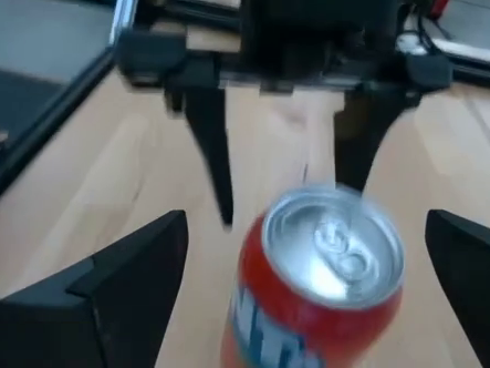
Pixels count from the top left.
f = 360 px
Question: What is the can's position relative to the fingertips, in the tool frame? No need to be exact. Reply in plain English.
Answer: The fingertips need to go 0 cm to the right, 2 cm down and 0 cm back.

